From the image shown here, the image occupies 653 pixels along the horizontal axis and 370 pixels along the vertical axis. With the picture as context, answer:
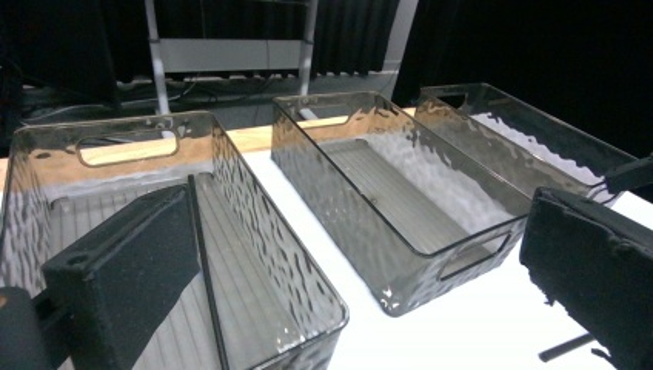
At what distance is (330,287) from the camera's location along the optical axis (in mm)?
192

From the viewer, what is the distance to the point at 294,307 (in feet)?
0.81

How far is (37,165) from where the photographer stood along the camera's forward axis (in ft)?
0.94

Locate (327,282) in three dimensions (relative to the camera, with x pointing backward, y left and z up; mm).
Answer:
(-194, 0, -56)

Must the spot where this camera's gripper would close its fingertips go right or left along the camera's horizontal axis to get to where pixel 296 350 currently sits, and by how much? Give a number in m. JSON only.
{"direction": "left", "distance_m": 0.024}

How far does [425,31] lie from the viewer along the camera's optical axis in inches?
56.43

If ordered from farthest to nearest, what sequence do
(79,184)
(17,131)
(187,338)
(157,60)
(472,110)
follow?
(157,60) → (472,110) → (79,184) → (17,131) → (187,338)

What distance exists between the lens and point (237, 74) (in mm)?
2176

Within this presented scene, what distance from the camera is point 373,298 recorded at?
28.2 cm

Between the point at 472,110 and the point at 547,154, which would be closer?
the point at 547,154

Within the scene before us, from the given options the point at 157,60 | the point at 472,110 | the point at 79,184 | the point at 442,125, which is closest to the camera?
the point at 79,184

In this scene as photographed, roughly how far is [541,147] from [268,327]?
0.48 metres

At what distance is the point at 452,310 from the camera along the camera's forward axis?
0.933 ft

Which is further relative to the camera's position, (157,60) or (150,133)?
(157,60)

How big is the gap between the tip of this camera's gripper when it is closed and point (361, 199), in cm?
15.4

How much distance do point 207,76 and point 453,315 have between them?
2.20 m

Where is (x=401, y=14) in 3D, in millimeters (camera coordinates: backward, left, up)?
(-2537, -567, 1303)

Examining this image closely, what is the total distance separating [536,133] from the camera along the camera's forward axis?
0.51m

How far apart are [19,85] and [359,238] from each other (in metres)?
1.90

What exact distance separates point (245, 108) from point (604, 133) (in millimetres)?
1571

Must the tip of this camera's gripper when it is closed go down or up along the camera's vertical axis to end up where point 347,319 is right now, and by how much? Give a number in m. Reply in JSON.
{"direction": "down", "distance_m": 0.064}

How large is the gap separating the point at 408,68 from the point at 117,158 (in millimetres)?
1419

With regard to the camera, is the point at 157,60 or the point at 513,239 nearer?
the point at 513,239

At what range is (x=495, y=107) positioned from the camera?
55.3 centimetres

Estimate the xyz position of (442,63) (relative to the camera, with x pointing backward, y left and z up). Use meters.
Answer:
(-1.448, -0.504, 0.528)

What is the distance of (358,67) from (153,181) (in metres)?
2.39

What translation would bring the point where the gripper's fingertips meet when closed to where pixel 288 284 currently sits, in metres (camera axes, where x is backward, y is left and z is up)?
(-0.133, 0.038, -0.065)
